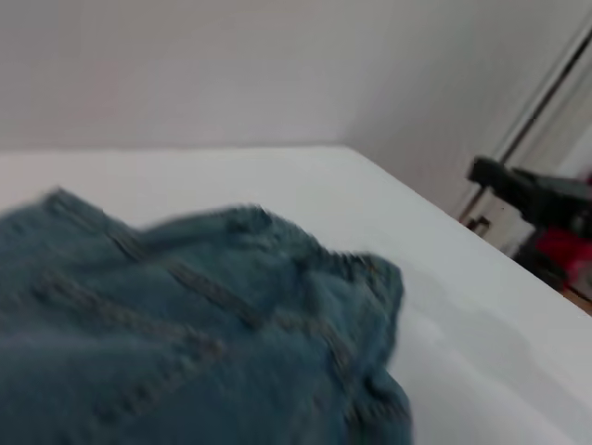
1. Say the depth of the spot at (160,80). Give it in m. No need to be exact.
about 0.47 m
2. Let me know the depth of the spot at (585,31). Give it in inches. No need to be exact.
about 44 in
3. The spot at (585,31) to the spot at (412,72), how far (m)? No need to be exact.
about 0.57 m
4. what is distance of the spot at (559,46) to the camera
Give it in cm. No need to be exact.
about 111 cm
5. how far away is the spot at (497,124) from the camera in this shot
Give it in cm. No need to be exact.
about 114 cm
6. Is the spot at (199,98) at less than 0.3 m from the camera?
no
